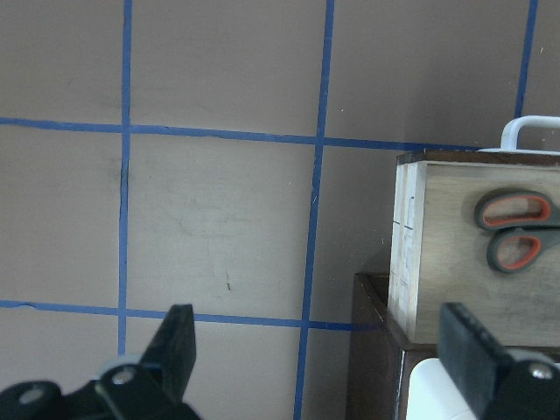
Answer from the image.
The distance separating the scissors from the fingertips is 32.2 centimetres.
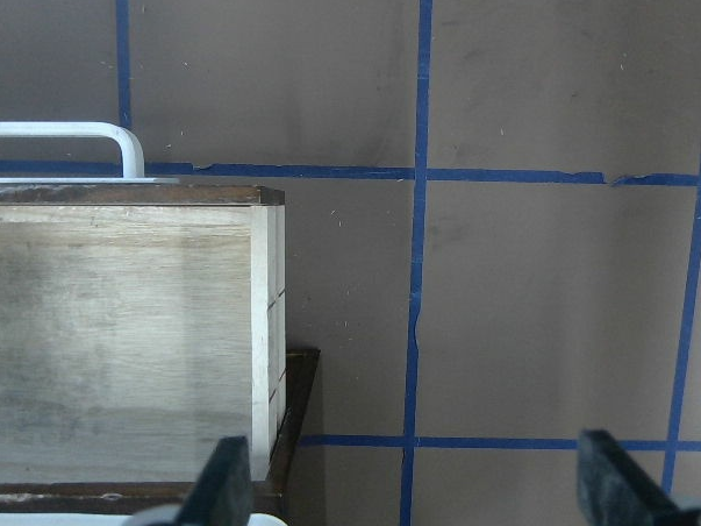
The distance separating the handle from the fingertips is 27.7 centimetres.
